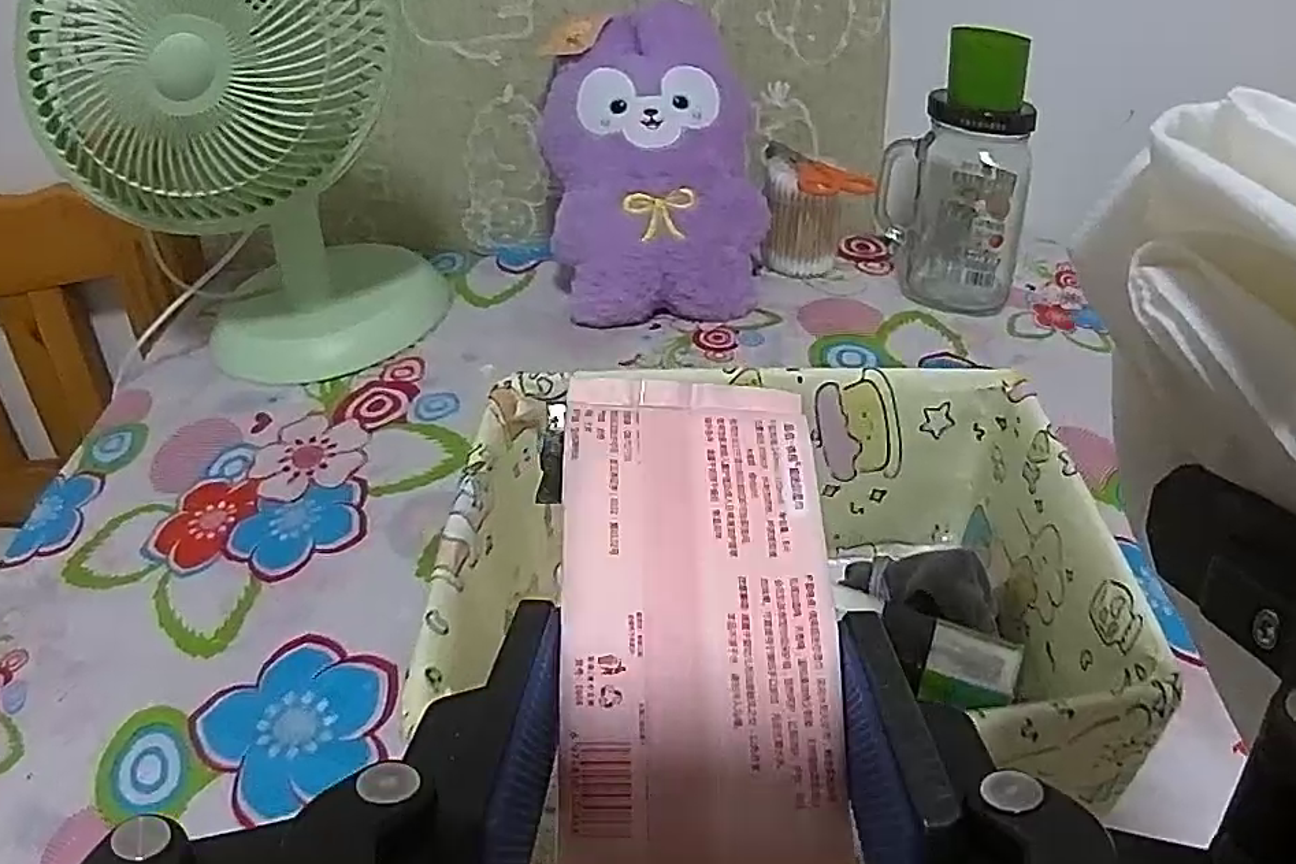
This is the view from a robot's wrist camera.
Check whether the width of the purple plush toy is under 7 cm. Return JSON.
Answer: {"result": false}
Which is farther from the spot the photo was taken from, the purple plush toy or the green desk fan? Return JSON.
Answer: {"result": "purple plush toy"}
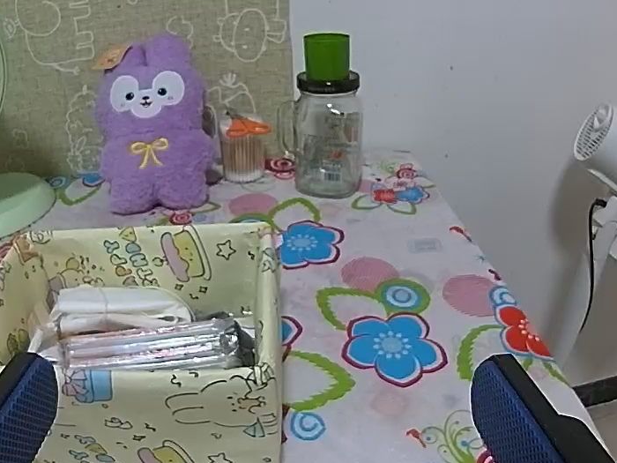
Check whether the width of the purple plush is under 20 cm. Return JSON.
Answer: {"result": true}
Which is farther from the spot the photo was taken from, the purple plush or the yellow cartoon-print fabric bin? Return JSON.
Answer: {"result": "purple plush"}
